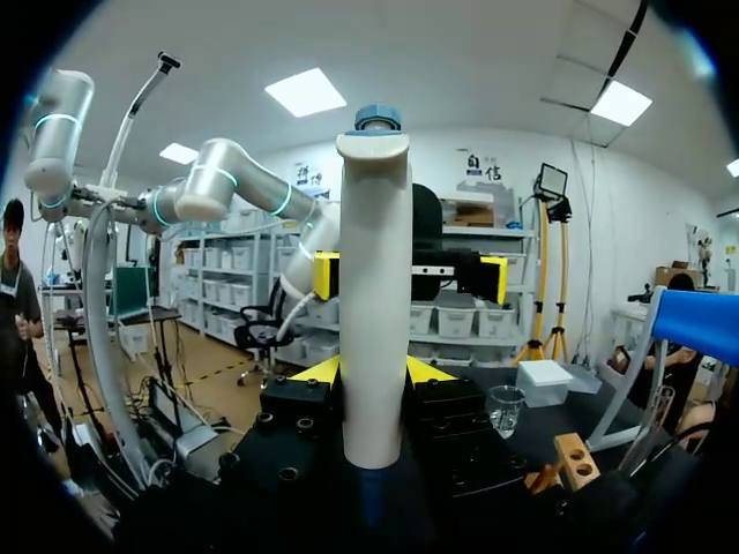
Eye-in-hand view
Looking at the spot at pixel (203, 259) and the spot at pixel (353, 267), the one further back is the spot at pixel (203, 259).
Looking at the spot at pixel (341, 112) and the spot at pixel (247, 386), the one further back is the spot at pixel (341, 112).
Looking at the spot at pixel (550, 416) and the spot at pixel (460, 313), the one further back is the spot at pixel (460, 313).
